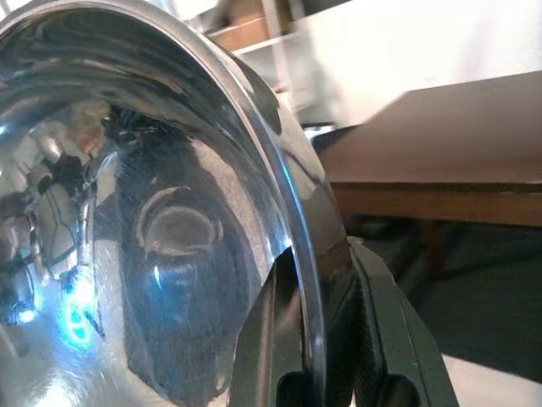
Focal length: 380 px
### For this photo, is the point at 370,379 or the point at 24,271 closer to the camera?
point at 370,379

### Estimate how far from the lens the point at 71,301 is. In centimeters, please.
16

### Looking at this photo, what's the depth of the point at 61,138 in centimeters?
15

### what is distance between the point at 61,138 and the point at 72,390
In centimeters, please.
10

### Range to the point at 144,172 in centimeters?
13

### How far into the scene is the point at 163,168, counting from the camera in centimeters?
13

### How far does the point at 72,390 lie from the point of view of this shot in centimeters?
15

